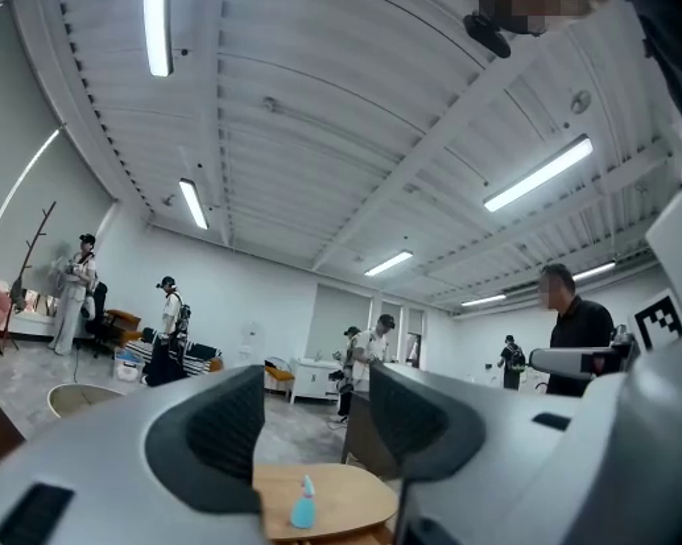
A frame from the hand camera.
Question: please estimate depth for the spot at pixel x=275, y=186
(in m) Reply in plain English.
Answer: 2.22 metres, roughly.

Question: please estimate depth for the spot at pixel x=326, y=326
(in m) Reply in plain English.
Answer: 4.13 metres, roughly.

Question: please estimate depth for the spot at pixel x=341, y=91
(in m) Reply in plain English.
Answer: 1.18 metres, roughly.

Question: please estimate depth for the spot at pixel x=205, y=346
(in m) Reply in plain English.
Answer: 2.91 metres, roughly.

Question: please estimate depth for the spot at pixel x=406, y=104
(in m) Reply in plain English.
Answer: 1.22 metres, roughly.

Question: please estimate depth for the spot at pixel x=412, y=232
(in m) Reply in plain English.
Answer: 2.80 metres, roughly.

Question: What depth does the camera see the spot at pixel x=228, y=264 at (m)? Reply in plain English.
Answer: Approximately 3.55 metres.

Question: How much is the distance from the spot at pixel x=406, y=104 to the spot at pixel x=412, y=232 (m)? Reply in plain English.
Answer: 1.79 metres

